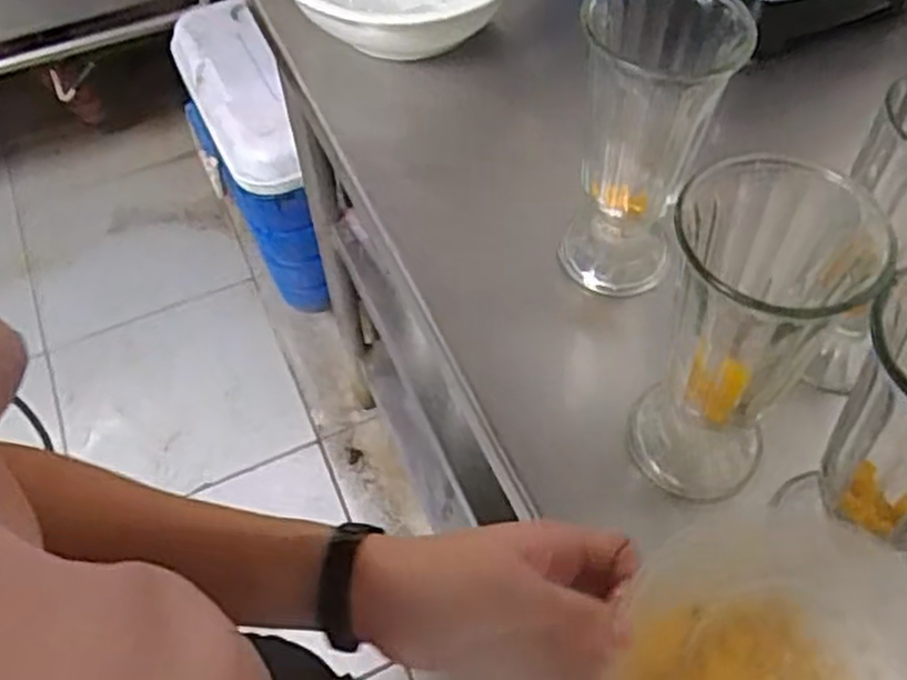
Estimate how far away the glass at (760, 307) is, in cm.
41.1
